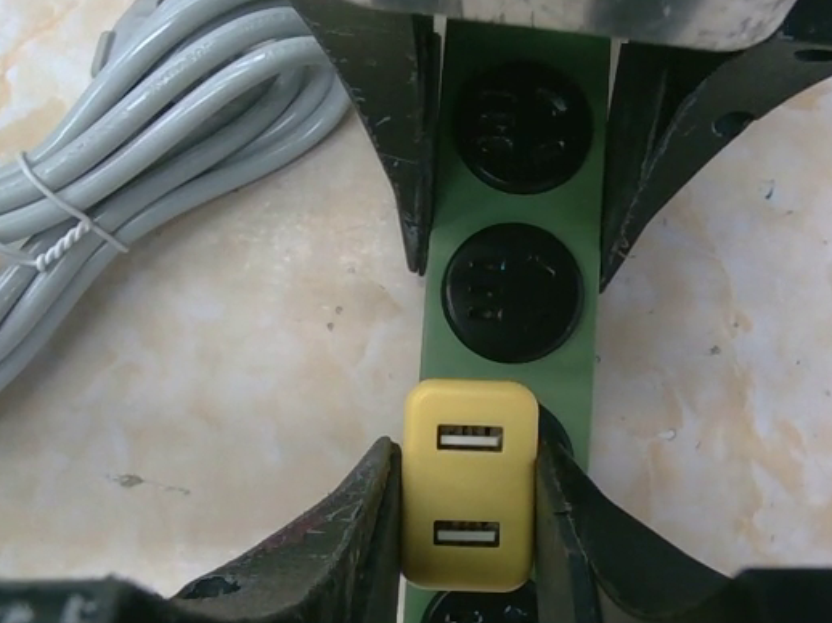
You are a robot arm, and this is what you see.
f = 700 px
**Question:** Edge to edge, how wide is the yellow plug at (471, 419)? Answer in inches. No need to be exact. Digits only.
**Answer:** 1

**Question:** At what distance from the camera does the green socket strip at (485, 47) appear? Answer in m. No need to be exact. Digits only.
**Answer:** 0.18

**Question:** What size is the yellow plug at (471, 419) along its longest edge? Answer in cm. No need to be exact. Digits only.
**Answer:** 4

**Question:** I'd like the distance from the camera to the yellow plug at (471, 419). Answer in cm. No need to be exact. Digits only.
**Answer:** 13

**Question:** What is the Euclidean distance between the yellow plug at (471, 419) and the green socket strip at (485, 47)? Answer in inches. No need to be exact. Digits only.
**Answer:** 4

